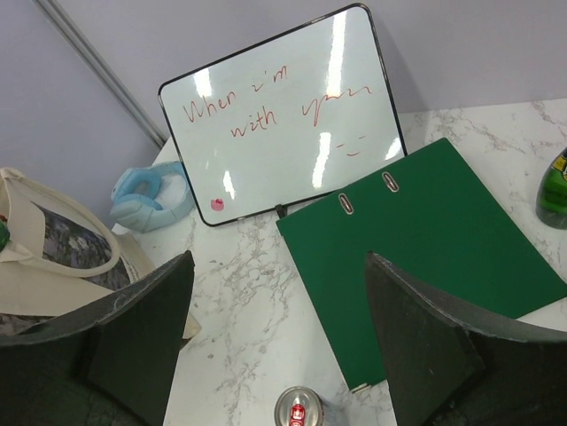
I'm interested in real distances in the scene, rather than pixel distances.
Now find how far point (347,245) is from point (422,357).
45.6 centimetres
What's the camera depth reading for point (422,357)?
8.8 centimetres
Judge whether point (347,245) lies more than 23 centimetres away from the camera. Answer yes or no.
Yes
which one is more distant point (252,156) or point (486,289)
Point (252,156)
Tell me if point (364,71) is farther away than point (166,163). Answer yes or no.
No
